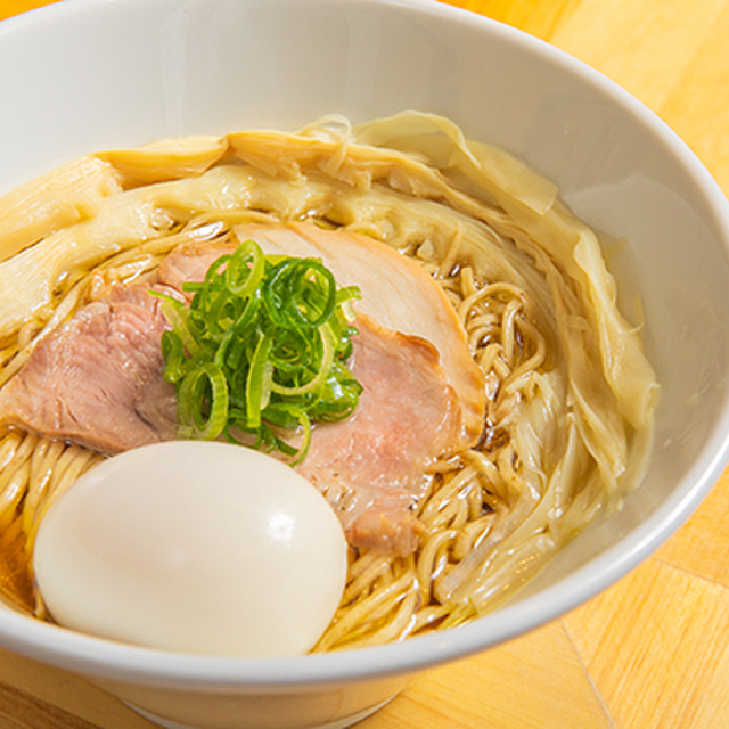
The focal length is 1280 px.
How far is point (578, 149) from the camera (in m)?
0.283
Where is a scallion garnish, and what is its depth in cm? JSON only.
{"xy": [261, 350], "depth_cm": 24.3}
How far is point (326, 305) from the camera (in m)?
0.251
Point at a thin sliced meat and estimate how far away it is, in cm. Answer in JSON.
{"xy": [390, 301], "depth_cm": 28.2}
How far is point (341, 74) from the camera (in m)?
0.302
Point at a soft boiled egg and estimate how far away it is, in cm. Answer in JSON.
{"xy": [193, 553], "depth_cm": 21.1}
